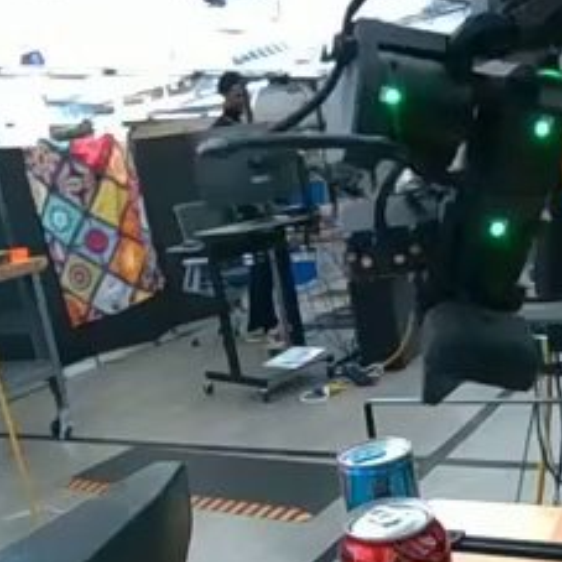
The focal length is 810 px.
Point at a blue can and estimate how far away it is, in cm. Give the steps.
Pixel: (377, 464)
Edge pixels: (339, 479), (415, 464)
Span in pixels = sqrt((415 - 339)^2 + (479 - 464)^2) = 77 px
Real span: about 5.2 cm
Distance from the camera = focal length * real span / span in pixels = 810 * 5.2 / 77 = 54.7 cm
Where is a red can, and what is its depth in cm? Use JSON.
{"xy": [392, 545], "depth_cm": 45.2}
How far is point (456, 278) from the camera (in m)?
0.46
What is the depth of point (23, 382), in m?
4.68
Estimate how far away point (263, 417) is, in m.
4.21
